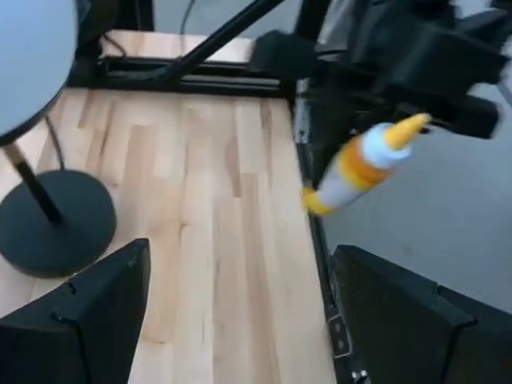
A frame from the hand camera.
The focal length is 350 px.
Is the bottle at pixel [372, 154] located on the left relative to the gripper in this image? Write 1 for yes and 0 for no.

0

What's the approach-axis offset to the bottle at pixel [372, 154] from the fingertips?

Close to 11.8 cm.

